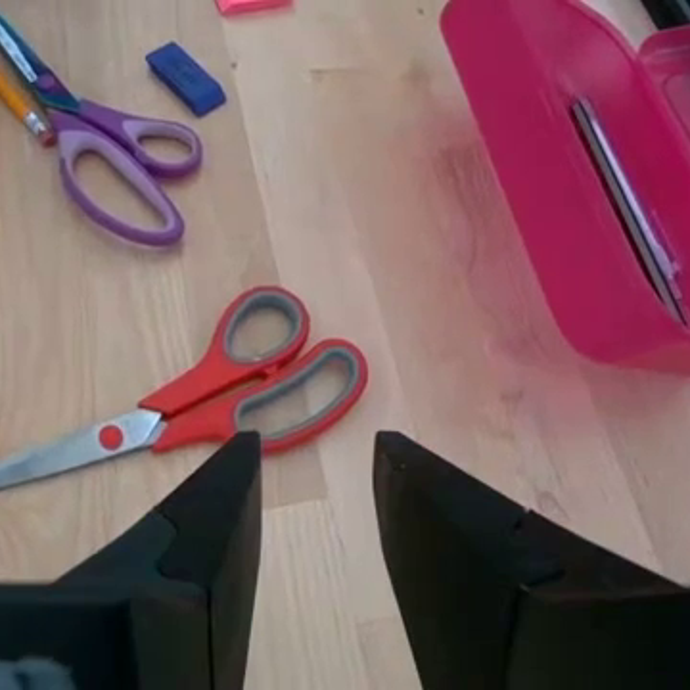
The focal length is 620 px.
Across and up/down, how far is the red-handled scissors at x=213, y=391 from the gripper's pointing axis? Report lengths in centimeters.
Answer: left: 2.9 centimeters / down: 5.7 centimeters
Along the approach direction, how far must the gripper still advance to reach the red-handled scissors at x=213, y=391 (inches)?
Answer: 6.0 inches
